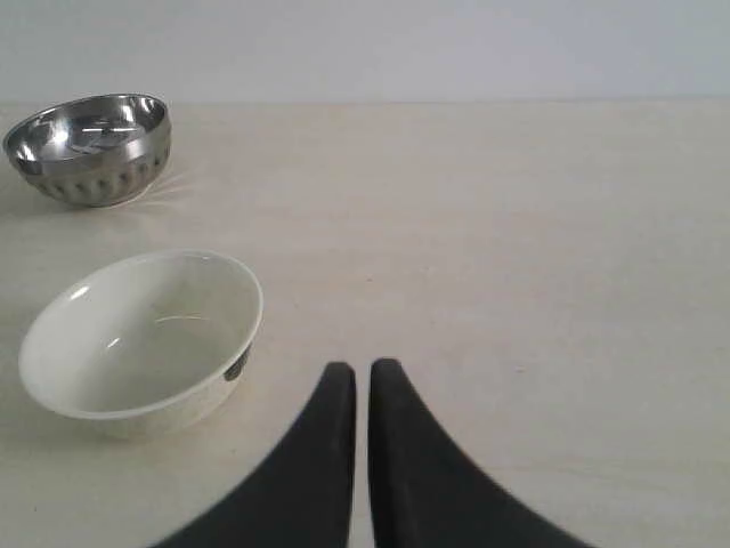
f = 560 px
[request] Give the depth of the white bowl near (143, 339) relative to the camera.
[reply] 0.353 m.
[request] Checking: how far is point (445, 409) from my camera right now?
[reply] 0.311 m.
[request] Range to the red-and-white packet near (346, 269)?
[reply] This image doesn't seem to have a red-and-white packet in it.
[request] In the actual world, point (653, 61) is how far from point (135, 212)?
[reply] 0.546 m.
